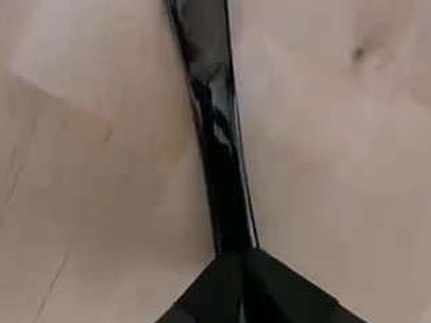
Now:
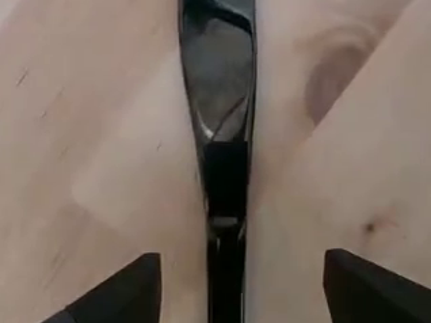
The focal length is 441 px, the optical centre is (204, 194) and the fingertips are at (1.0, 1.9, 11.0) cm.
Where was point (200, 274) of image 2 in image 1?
[188, 134]
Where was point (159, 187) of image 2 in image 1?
[120, 43]
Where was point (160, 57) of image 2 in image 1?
out of view
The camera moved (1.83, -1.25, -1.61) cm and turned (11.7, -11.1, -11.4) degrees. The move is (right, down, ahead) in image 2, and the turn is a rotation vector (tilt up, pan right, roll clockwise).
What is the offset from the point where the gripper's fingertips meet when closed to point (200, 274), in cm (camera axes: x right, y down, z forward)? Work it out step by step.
Match in image 1: (188, 134)
Lens distortion: small
Corrected for the turn = (188, 134) rotated by (-11.7, 11.1, 11.4) degrees = (277, 231)
Parallax in x = 277 - 200 = 77 px
Pixels from centre = 277 - 204 = 73 px
Depth = (focal length × move right - pixels from centre × move ahead) / parallax = (441 × 1.83 - 73 × (-1.61)) / 77 = (807.03 - (-117.53)) / 77 = 924.56 / 77 = 12.0 cm
Right of the camera = (x - centre x) × depth / focal length = (200 - 204) × 12.0 / 441 = -0.1 cm
Down from the camera = (y - centre y) × depth / focal length = (274 - 194) × 12.0 / 441 = 2.2 cm
From the fingertips = (right, down, depth) - fingertips = (-0.1, 2.2, 12.0) - (1.0, 1.9, 11.0) = (-1.1, 0.3, 1.0) cm
Between the fingers? maybe
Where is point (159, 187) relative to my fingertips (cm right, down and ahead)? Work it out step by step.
Match in image 1: (120, 43)
Lens distortion: small
Corrected for the turn = (120, 43) rotated by (-11.7, 11.1, 11.4) degrees = (229, 135)
Parallax in x = 229 - 159 = 70 px
Pixels from centre = 229 - 204 = 25 px
Depth = (focal length × move right - pixels from centre × move ahead) / parallax = (441 × 1.83 - 25 × (-1.61)) / 70 = (807.03 - (-40.25)) / 70 = 847.28 / 70 = 12.1 cm
Right of the camera = (x - centre x) × depth / focal length = (159 - 204) × 12.1 / 441 = -1.2 cm
Down from the camera = (y - centre y) × depth / focal length = (187 - 194) × 12.1 / 441 = -0.2 cm
From the fingertips = (right, down, depth) - fingertips = (-1.2, -0.2, 12.1) - (1.0, 1.9, 11.0) = (-2.2, -2.1, 1.1) cm
Between the fingers? no
